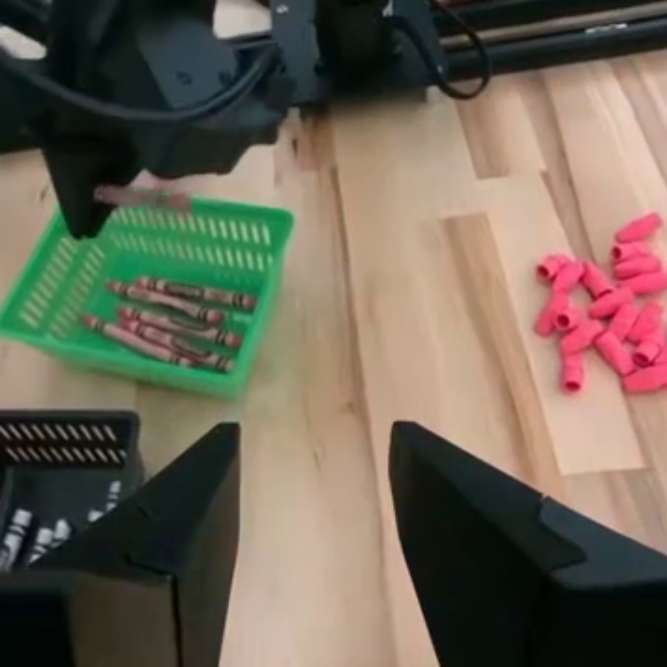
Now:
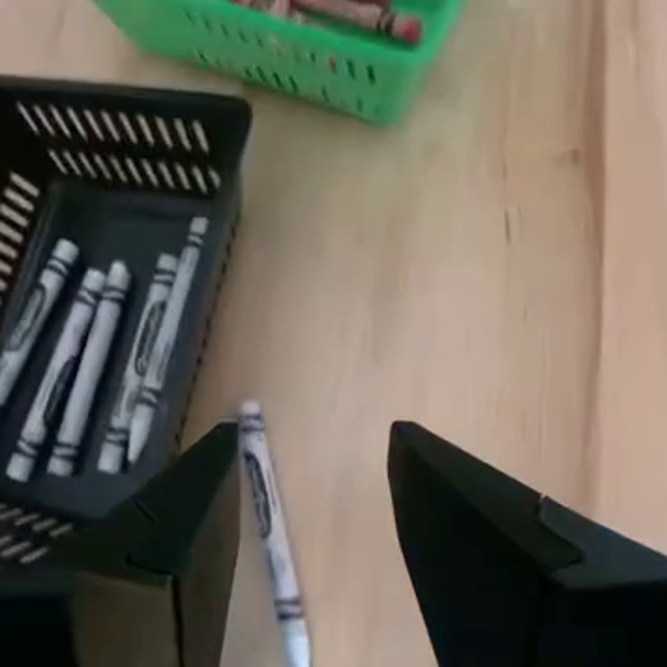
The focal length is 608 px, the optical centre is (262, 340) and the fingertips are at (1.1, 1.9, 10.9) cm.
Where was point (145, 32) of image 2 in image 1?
[66, 361]
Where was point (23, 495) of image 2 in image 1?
out of view
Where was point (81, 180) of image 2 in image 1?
[29, 464]
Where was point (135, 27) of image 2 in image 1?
[59, 359]
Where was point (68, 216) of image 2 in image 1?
[21, 492]
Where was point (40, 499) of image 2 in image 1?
out of view
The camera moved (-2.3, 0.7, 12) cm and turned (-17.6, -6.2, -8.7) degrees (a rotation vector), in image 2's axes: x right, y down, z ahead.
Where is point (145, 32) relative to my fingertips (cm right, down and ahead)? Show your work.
In image 1: (66, 361)
Lens distortion: small
With the camera's turn undone = (66, 361) rotated by (17.6, 6.2, 8.7) degrees = (143, 147)
Disparity in y = 147 − 32 = 115 px
Pixels from centre = 147 − 340 = -193 px
Depth = (focal length × move down − pixels from centre × move ahead) / disparity = (608 × 0.7 − (-193) × 12) / 115 = (425.6 − (-2316)) / 115 = 2741.6 / 115 = 23.8 cm
Right of the camera = (x − centre x) × depth / focal length = (145 − 262) × 23.8 / 608 = -4.6 cm
Down from the camera = (y − centre y) × depth / focal length = (32 − 340) × 23.8 / 608 = -12.1 cm
Offset = (right, down, depth) − fingertips = (-4.6, -12.1, 23.8) − (1.1, 1.9, 10.9) = (-5.7, -14.0, 12.9) cm
If I closed now, would that point be between the fingertips? no
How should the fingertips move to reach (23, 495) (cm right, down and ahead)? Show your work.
In image 1: out of view, so can't triangulate
Depth ≈ 21.8 cm
Right of the camera = (x − centre x) × depth / focal length = (23 − 262) × 21.8 / 608 = -8.6 cm
Down from the camera = (y − centre y) × depth / focal length = (495 − 340) × 21.8 / 608 = 5.6 cm
Offset = (right, down, depth) − fingertips = (-8.6, 5.6, 21.8) − (1.1, 1.9, 10.9) = (-9.7, 3.7, 10.9) cm
If I closed now, would that point be between the fingertips? no
